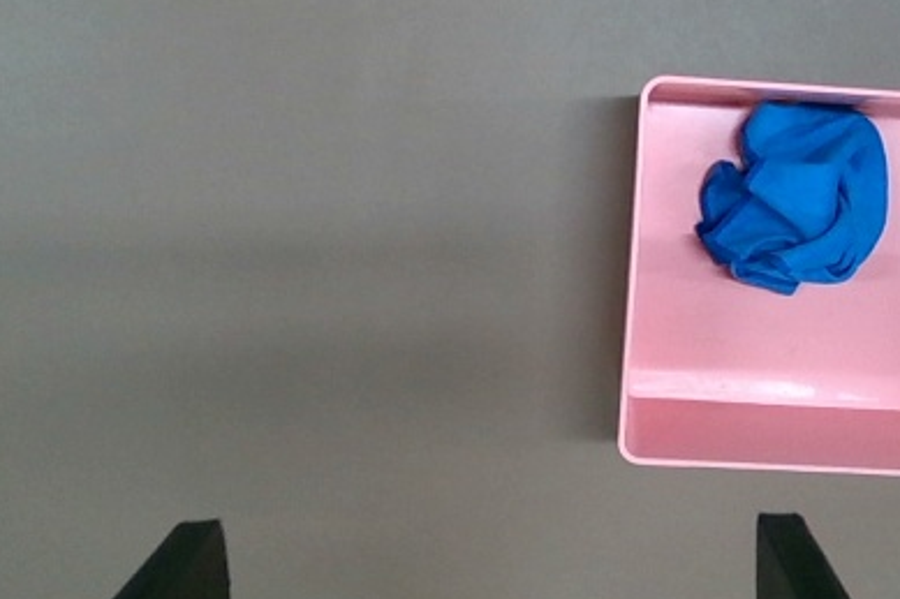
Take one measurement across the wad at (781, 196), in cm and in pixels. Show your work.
Real size ≈ 13.0 cm
Edge pixels: (699, 193), (886, 202)
Size in the image = √((886 - 699)² + (202 - 193)²) = 187 px
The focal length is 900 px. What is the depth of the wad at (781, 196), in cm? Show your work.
Depth = focal length × real size / size in the image = 900 × 13.0 / 187 = 62.6 cm
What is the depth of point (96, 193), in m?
0.649
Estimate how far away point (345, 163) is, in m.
0.645
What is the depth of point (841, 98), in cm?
59.0
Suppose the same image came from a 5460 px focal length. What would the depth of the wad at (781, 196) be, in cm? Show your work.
Depth = focal length × real size / size in the image = 5460 × 13.0 / 187 = 379.6 cm
